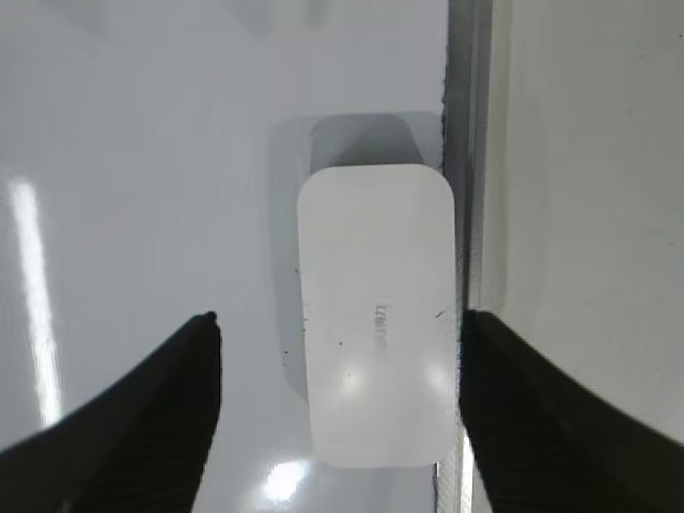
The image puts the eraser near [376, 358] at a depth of 21.2 centimetres.
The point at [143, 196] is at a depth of 22.7 centimetres.
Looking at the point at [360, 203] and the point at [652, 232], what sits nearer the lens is the point at [360, 203].
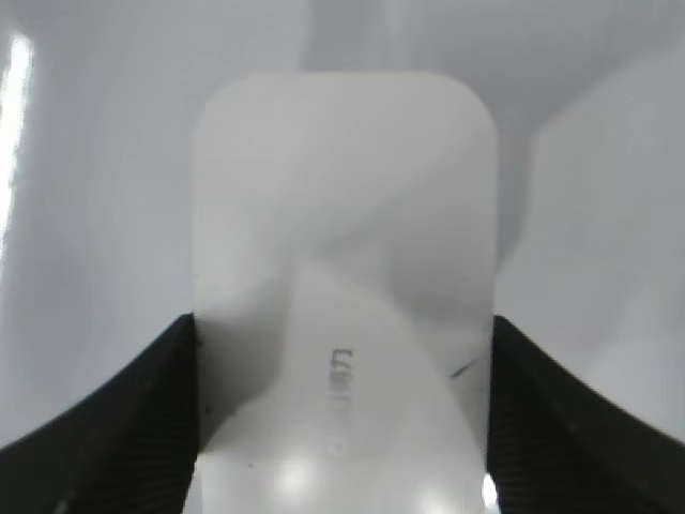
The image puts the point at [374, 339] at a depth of 10.6 centimetres.
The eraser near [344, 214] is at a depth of 10.3 centimetres.
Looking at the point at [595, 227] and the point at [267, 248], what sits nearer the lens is the point at [267, 248].
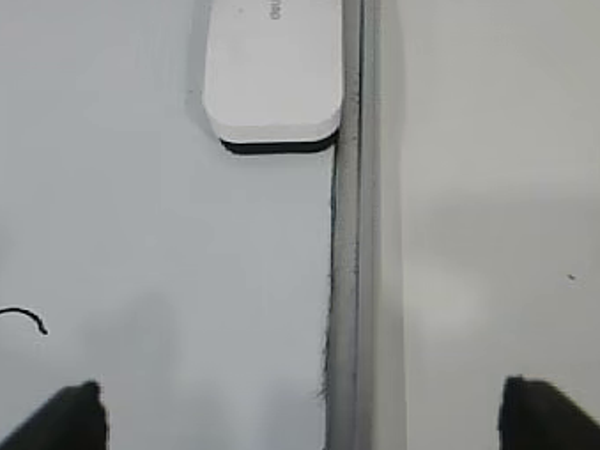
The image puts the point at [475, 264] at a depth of 36.5 centimetres.
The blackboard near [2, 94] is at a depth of 42.4 centimetres.
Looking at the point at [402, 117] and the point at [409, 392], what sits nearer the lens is the point at [409, 392].
